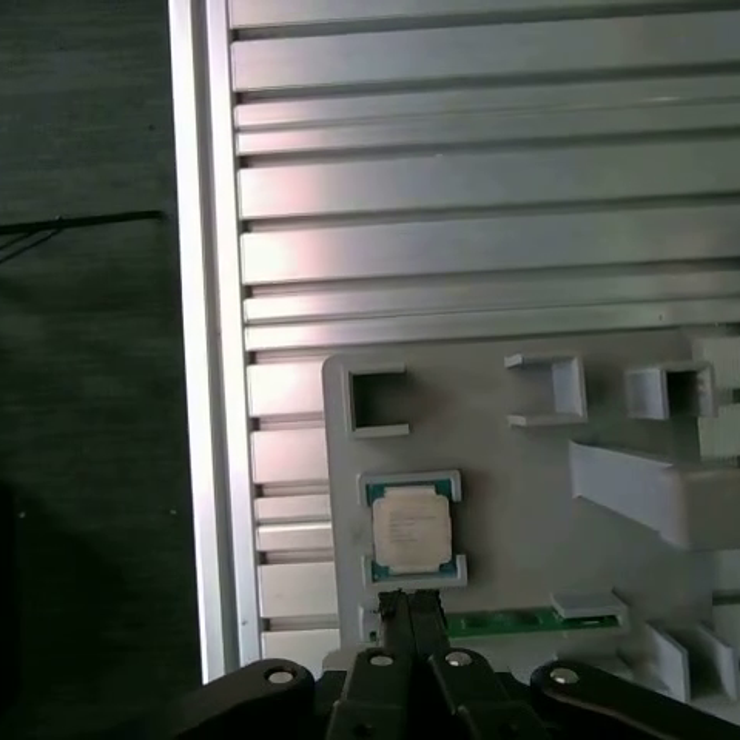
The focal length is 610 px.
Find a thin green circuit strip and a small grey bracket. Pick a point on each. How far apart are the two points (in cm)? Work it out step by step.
Thin green circuit strip: pixel (528, 620), depth ≈ 34.0 cm
Small grey bracket: pixel (668, 389), depth ≈ 34.6 cm
Offset in the image plane ≈ 15.2 cm
Depth offset = 34.6 − 34.0 = 0.6 cm
Straight-line distance = √(offset in the image plane² + depth offset²) = √(15.2² + 0.6²) = 15.2 cm
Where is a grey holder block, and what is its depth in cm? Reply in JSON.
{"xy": [699, 504], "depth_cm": 21.6}
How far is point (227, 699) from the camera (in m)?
0.098
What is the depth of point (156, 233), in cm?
122.1
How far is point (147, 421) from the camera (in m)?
1.202
